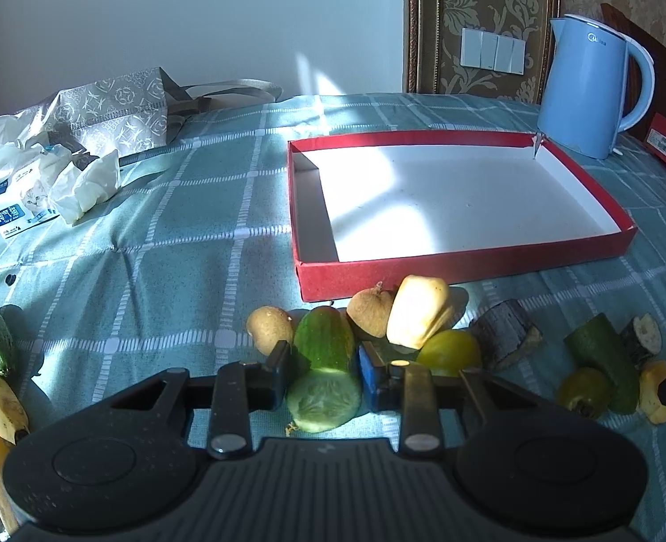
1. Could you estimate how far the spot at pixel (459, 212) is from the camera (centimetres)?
27.3
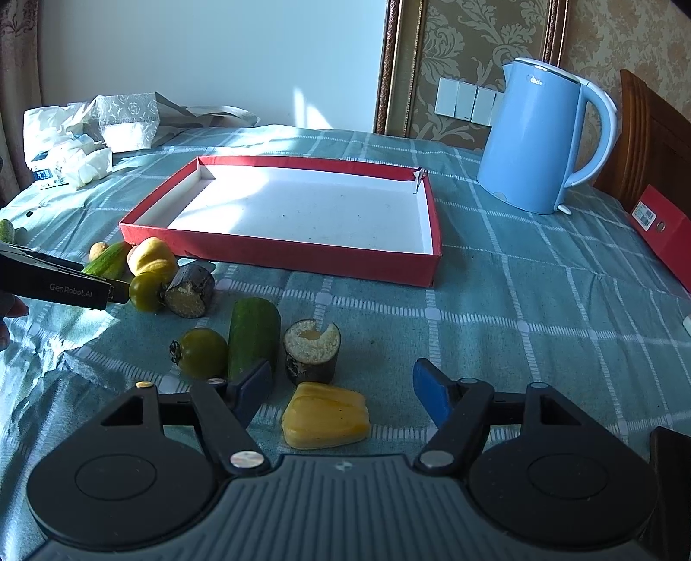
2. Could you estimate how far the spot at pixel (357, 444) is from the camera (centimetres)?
17.7
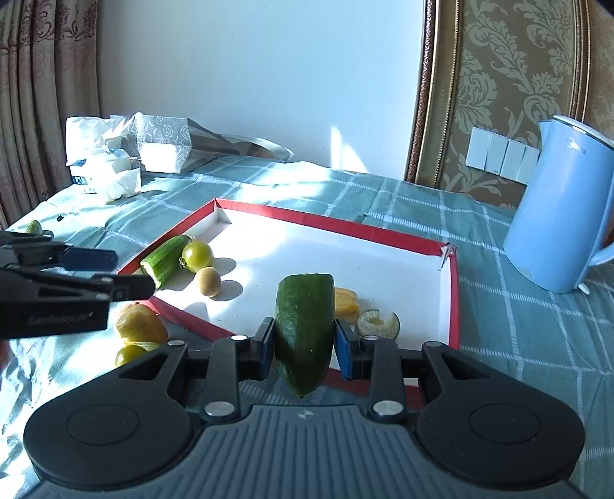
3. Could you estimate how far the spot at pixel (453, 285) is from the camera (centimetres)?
25.3
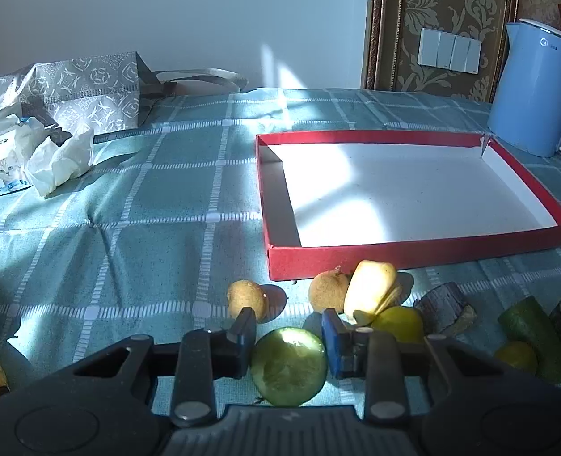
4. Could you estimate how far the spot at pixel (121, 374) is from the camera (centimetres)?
6.9
